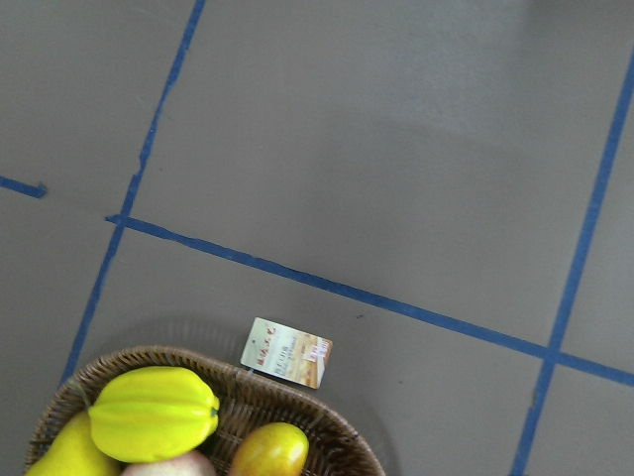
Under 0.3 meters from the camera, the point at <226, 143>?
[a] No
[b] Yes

a

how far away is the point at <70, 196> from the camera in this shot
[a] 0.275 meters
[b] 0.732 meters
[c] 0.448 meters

c

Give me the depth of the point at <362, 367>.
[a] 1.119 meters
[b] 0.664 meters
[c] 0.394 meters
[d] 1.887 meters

c

